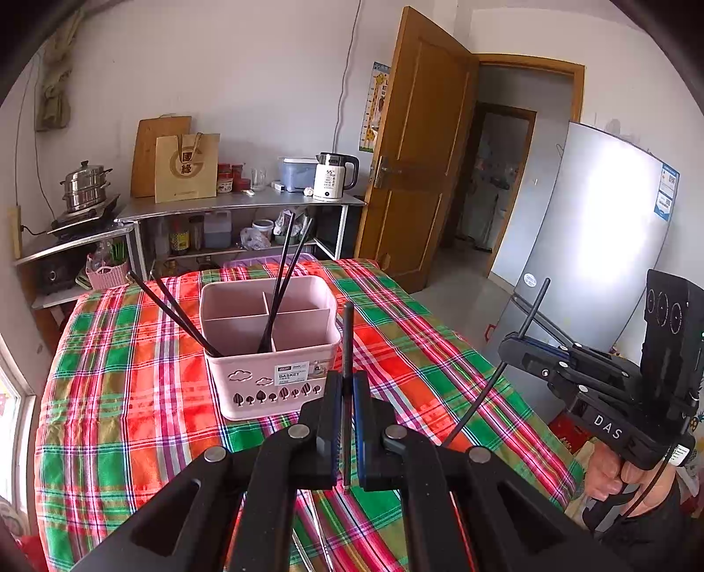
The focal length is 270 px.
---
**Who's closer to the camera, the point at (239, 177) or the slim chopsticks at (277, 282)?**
The slim chopsticks at (277, 282)

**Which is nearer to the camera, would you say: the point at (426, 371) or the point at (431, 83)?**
The point at (426, 371)

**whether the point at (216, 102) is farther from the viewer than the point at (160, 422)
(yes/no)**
Yes

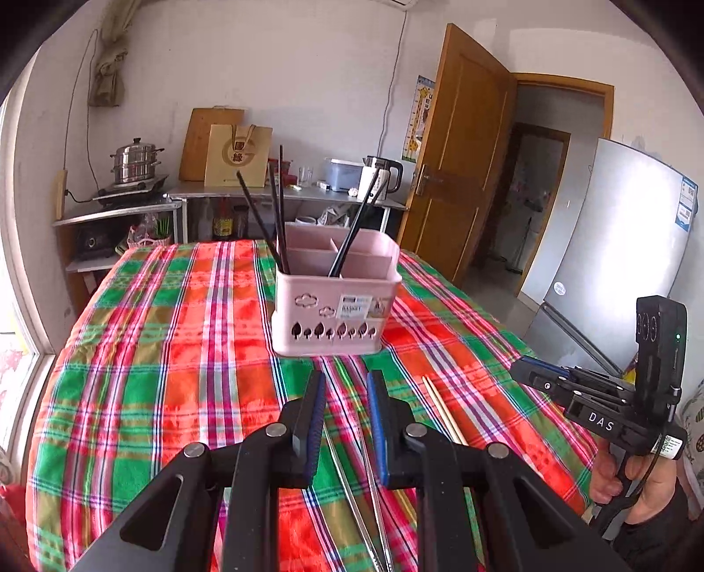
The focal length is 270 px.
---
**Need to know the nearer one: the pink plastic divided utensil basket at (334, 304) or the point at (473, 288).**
The pink plastic divided utensil basket at (334, 304)

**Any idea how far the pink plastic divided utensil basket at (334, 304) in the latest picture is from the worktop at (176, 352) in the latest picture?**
8.1 in

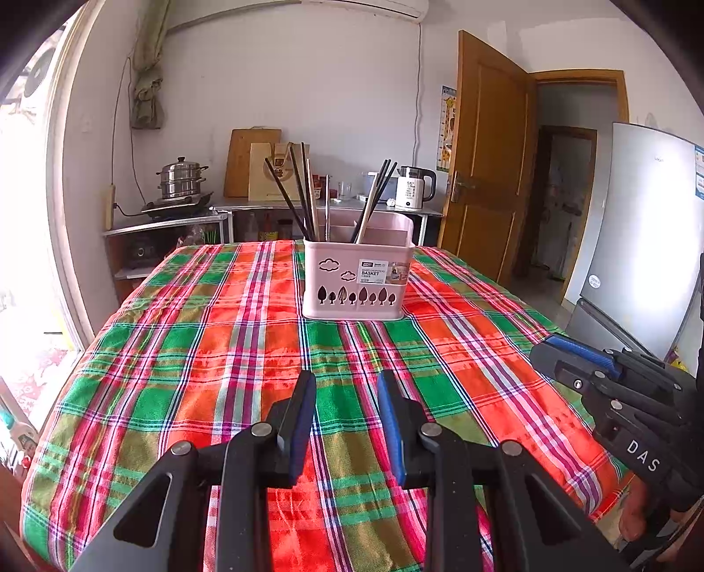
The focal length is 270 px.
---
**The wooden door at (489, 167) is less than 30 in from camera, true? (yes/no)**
No

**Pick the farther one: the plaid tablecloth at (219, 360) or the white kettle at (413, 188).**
The white kettle

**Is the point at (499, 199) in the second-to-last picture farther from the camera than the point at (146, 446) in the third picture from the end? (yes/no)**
Yes

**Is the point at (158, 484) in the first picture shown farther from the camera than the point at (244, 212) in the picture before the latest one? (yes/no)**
No

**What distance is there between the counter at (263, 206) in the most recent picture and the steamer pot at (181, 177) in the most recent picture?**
20.3 in

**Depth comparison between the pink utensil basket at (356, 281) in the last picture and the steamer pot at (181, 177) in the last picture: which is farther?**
The steamer pot

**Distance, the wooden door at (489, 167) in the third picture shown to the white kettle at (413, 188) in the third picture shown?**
22.5 in

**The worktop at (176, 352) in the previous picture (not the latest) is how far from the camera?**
11.0 in

